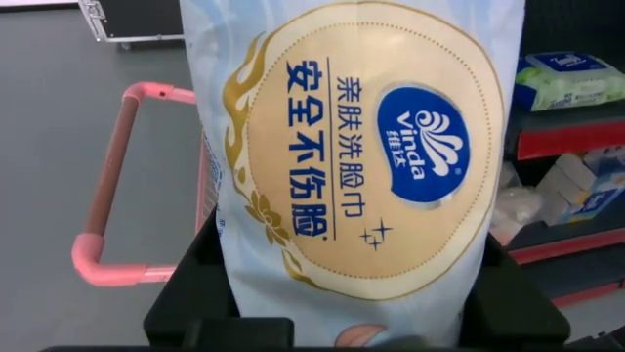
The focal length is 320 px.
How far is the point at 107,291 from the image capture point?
1.242 metres

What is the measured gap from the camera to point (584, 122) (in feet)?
1.480

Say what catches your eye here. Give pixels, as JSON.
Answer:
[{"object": "pale blue tissue pack", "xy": [356, 147]}, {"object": "shelf", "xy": [565, 137]}]

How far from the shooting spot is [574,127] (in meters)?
0.448

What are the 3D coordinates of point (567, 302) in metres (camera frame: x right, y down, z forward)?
(0.883, 0.419, 1.090)

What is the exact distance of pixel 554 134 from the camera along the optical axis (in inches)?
17.50

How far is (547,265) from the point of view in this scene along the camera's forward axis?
1.121 metres

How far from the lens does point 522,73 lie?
453 mm

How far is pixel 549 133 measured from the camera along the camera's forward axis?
1.452 feet

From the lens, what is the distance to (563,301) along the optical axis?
107.6 cm

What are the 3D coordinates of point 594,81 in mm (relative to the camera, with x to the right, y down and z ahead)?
(397, -139, 444)
